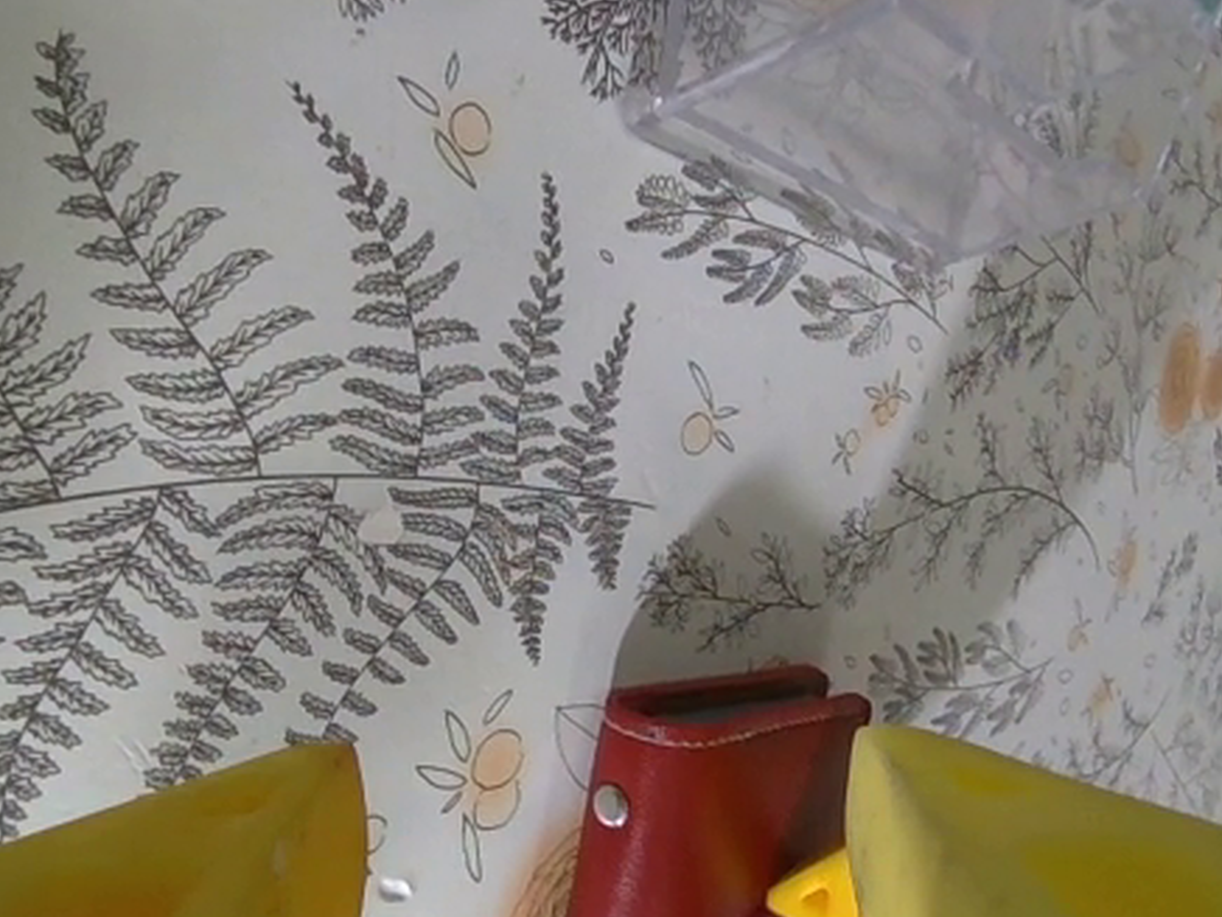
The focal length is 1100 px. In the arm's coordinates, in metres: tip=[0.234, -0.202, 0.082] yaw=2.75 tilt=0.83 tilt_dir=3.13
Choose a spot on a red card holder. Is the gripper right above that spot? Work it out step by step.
Red card holder: pixel (718, 780)
Going straight down, the gripper lands at: (229, 598)
Gap right in the picture ≈ 0.077 m
Gap up in the picture ≈ -0.049 m
Picture right, in the arm's axes = (cos(yaw), sin(yaw)) = (cos(2.75), sin(2.75)) = (-0.924, 0.382)
Picture up, in the arm's axes = (-sin(yaw), cos(yaw)) = (-0.382, -0.924)
Move = gap right × picture right + gap up × picture up = 0.077 × (-0.924, 0.382) + (-0.049) × (-0.382, -0.924) = (-0.052, 0.075) m
Goal = tip + move = (0.234, -0.202) + (-0.052, 0.075) = (0.182, -0.127) m
Length of the move = √((-0.052)² + 0.075²) = 0.091 m
Lined up (within 0.02 m)? 0.091 ≥ 0.02, so no
